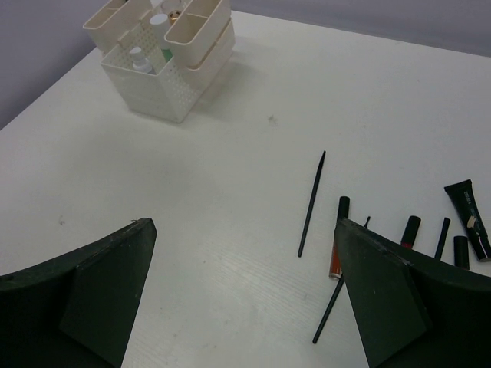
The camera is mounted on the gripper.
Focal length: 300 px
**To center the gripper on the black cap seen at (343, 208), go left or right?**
right

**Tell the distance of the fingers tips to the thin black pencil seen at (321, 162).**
0.30 m

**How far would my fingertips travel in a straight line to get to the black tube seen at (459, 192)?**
0.34 m

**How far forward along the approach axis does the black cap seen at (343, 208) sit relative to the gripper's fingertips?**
0.14 m

